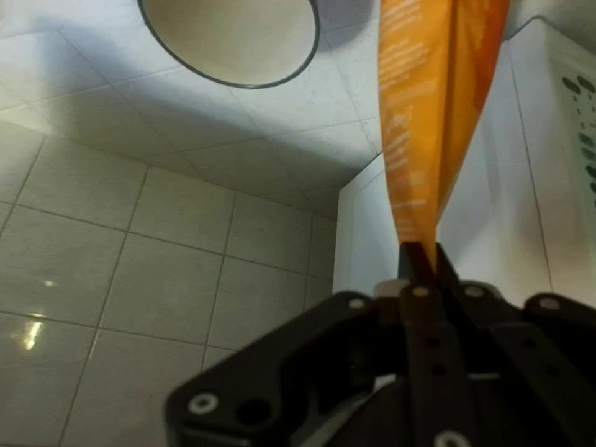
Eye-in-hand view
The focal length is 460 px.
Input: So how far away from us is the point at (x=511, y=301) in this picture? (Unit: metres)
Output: 0.258 meters or so.
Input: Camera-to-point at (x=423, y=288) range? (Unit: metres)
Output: Maybe 0.127 meters.
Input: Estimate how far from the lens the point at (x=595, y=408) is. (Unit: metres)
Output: The depth is 0.072 meters.
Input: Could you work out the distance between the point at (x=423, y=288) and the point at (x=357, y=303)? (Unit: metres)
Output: About 0.022 meters.
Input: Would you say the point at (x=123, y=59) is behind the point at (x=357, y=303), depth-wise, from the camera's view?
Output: Yes
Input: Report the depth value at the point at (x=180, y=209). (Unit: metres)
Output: 0.574 meters.
